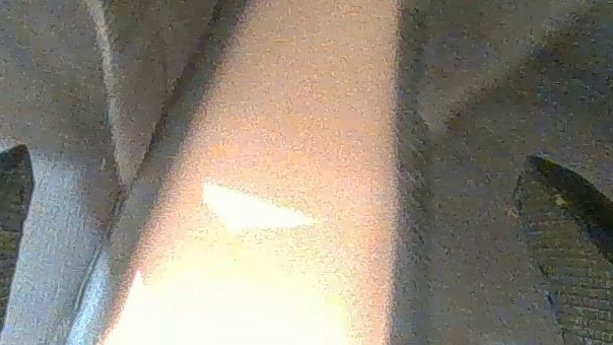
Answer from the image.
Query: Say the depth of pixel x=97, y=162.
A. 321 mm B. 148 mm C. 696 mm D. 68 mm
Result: B
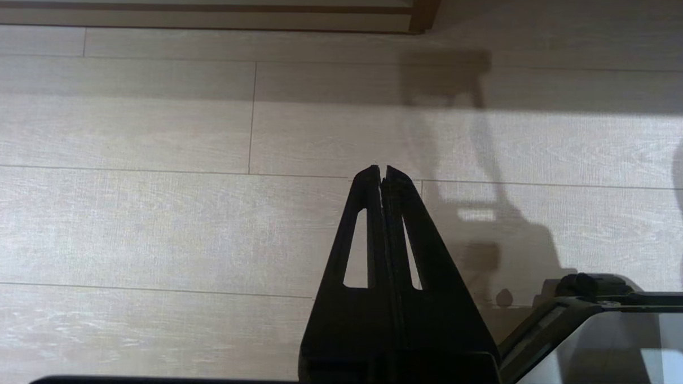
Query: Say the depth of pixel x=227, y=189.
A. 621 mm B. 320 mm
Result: A
